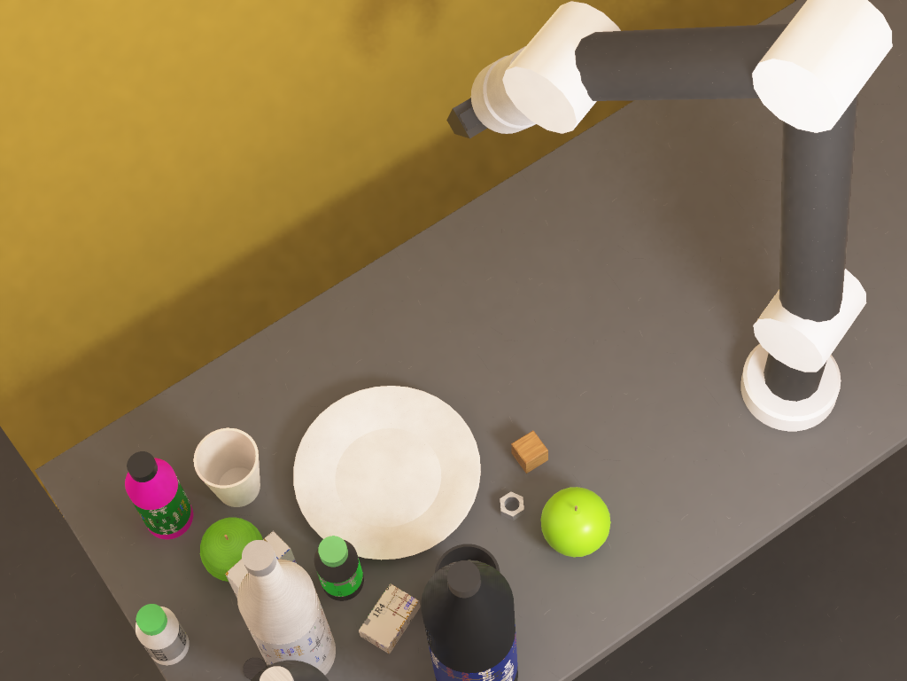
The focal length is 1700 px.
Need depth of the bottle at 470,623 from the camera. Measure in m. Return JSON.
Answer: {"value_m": 1.56}
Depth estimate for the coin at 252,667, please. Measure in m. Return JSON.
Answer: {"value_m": 1.82}
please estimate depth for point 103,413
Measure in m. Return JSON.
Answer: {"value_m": 2.25}
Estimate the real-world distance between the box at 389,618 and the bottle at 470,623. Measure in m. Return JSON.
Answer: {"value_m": 0.27}
